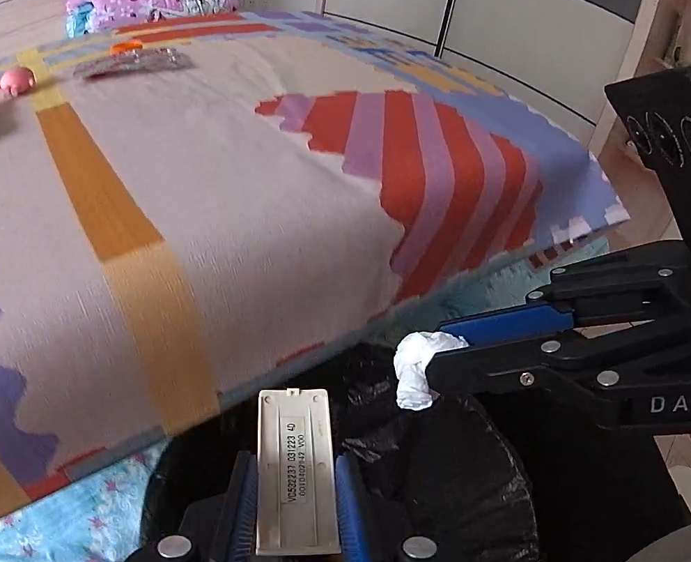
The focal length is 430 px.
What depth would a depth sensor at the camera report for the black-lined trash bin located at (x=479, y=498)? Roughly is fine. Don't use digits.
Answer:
twenty-five centimetres
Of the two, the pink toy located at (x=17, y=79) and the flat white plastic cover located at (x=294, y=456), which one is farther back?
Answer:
the pink toy
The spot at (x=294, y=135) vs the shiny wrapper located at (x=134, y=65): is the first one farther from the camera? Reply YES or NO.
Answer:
NO
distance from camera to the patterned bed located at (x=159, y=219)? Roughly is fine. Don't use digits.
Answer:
sixteen centimetres
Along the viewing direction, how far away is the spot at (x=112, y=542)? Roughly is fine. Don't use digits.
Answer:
twenty-seven centimetres
